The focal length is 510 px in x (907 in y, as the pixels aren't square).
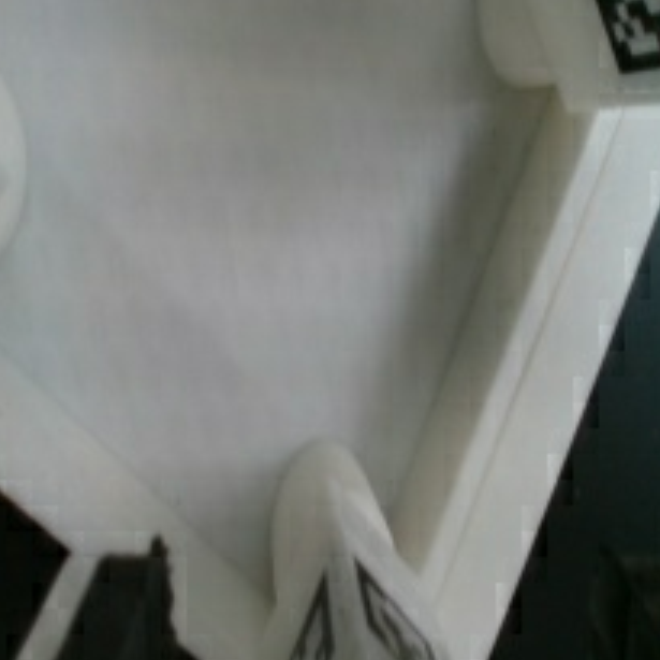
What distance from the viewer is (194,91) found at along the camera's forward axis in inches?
5.56

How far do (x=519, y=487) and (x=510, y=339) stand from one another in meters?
0.025

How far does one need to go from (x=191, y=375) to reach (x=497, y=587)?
0.313 ft

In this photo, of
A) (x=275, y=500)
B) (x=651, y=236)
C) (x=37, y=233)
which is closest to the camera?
(x=37, y=233)

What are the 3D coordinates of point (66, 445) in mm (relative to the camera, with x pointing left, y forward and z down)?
(68, 135, 17)

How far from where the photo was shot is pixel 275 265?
0.151 m

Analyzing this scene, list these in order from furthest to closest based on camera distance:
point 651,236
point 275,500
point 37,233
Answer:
point 651,236
point 275,500
point 37,233

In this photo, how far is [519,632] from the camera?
187 millimetres

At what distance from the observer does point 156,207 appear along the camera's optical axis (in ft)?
0.467

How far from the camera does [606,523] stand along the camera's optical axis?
190 mm

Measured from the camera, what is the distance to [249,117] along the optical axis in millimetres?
145

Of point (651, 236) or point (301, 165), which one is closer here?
point (301, 165)

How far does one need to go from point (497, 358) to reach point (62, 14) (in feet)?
0.415

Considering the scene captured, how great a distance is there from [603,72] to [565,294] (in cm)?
3.7

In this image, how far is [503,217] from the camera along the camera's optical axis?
0.538 feet

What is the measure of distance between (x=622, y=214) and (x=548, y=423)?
40 mm

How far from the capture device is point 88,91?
0.446ft

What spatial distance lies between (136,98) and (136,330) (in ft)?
0.117

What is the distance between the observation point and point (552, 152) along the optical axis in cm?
15.2

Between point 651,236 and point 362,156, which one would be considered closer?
point 362,156

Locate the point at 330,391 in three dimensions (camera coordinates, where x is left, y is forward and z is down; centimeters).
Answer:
(0.0, 15.8, 1.1)

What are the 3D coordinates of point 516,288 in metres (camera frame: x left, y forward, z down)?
(-0.054, 0.146, -0.007)
